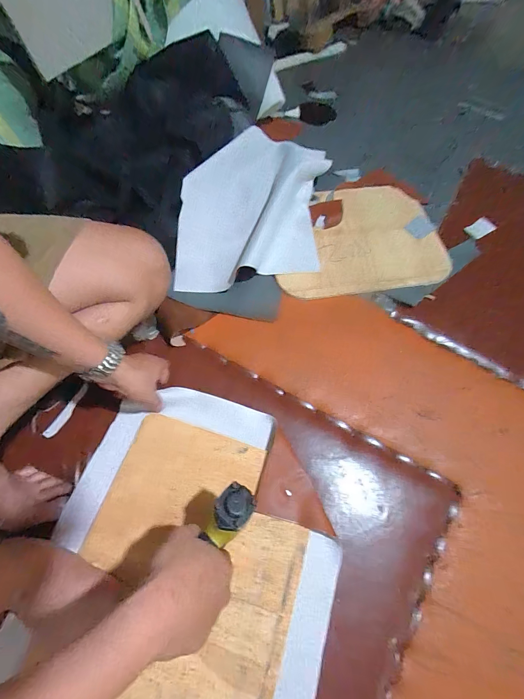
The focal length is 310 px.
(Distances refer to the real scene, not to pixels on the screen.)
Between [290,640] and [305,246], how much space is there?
713mm

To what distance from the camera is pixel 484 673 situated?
408mm

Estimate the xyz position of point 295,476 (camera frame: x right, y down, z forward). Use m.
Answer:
(0.056, 0.211, 0.512)

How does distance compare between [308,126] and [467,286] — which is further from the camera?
[308,126]

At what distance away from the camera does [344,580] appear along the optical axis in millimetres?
460

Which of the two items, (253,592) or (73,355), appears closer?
(73,355)

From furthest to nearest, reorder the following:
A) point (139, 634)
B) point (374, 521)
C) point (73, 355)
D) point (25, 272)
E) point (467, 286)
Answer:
1. point (467, 286)
2. point (374, 521)
3. point (73, 355)
4. point (25, 272)
5. point (139, 634)

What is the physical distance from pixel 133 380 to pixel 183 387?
120mm

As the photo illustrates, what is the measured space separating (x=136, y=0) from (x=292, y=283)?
57.6cm

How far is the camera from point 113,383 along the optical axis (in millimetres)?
429

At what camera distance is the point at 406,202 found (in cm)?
81.0

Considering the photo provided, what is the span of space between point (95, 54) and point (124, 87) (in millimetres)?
73

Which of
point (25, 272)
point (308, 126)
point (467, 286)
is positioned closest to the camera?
point (25, 272)

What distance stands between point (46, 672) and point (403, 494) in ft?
1.59

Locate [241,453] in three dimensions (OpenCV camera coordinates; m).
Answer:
(-0.035, 0.176, 0.521)

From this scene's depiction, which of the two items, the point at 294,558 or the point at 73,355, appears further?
the point at 294,558

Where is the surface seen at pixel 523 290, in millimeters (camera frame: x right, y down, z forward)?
(525, -119, 619)

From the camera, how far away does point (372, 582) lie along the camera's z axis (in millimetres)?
456

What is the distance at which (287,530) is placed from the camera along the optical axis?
0.47m

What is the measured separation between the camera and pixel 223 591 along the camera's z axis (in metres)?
0.33

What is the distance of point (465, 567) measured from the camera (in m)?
0.47

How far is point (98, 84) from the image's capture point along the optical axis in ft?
2.33

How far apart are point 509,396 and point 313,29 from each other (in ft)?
3.93
